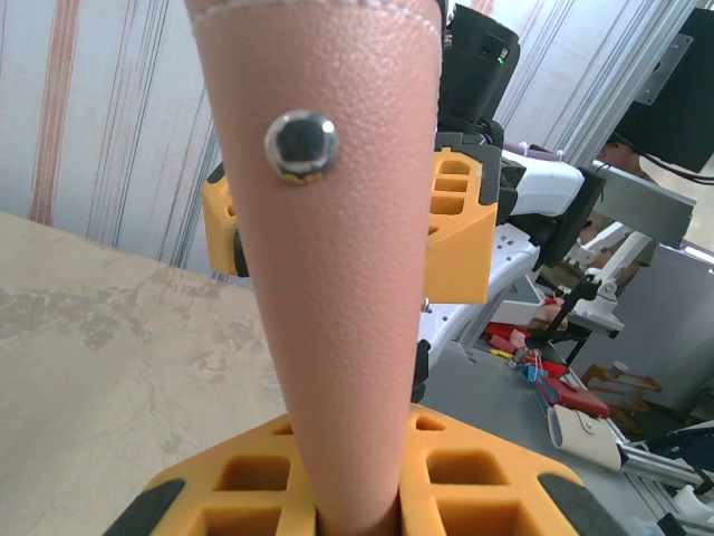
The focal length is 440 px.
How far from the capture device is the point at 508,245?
0.509 meters

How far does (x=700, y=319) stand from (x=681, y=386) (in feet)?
1.623

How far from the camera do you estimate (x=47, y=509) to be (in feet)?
1.075

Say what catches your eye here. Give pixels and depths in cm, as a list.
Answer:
- card holder [335,279]: 4.4 cm

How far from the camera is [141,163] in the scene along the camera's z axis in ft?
2.224

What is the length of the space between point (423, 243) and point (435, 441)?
39mm

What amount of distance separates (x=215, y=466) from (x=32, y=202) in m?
0.803

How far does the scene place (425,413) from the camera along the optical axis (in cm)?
8.5

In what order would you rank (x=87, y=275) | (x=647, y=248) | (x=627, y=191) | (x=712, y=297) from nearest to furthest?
(x=87, y=275), (x=627, y=191), (x=647, y=248), (x=712, y=297)

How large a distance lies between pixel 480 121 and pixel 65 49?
628 millimetres

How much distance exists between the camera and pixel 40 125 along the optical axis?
64.4 cm

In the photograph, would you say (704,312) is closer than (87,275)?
No

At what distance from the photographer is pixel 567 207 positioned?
493 millimetres

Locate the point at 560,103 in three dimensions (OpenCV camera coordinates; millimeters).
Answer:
(334, -260, 693)

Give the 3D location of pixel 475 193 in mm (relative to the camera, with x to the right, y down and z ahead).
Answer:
(41, -24, 146)

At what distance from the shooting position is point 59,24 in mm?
593

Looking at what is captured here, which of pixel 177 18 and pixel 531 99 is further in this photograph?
pixel 531 99

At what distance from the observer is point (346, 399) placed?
4.9cm
